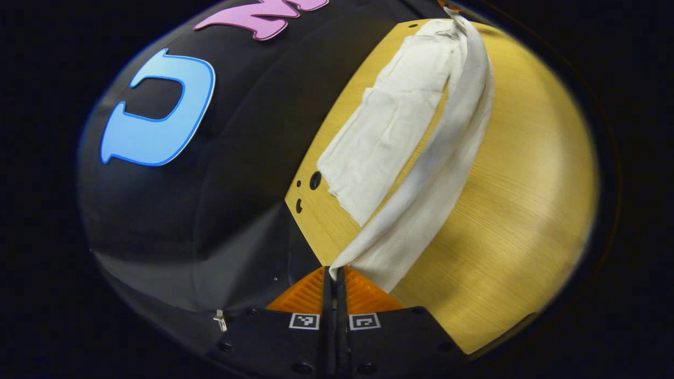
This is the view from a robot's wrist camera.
Operator: What's farther from the viewpoint: the spot at (422, 113) or the spot at (314, 61)?
Robot: The spot at (314, 61).
Operator: Tell me how far it is between the spot at (314, 61) and the spot at (422, 113). Report lengths in centimeters.
Robot: 36.8cm.
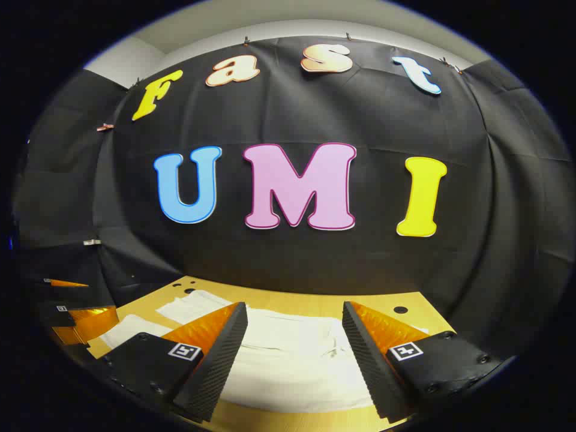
Operator: What's farther from the viewpoint: the table @ (289, 300) or the trousers @ (295, 360)?
Robot: The table.
Operator: Tell me how far it is between the spot at (276, 303) and the trousers @ (295, 360). Report lengths in centimeters.
Robot: 31.2cm.
